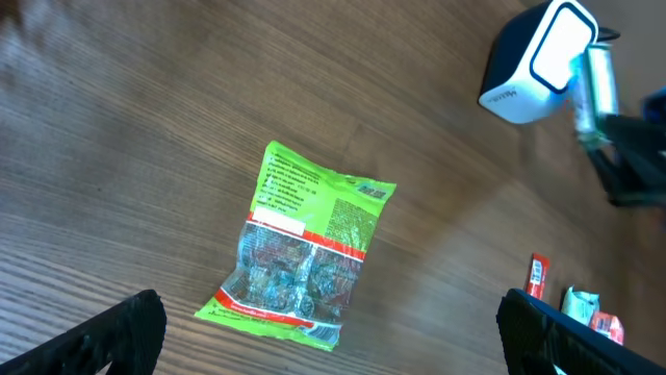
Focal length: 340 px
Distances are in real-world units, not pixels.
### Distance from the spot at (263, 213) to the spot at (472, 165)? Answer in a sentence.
The real-world distance between the spot at (472, 165) and the spot at (263, 213) is approximately 279 millimetres.

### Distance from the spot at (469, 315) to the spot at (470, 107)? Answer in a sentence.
The real-world distance between the spot at (470, 107) and the spot at (469, 315) is approximately 261 millimetres.

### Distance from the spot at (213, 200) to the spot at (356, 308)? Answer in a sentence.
The real-world distance between the spot at (356, 308) and the spot at (213, 200) is approximately 183 millimetres.

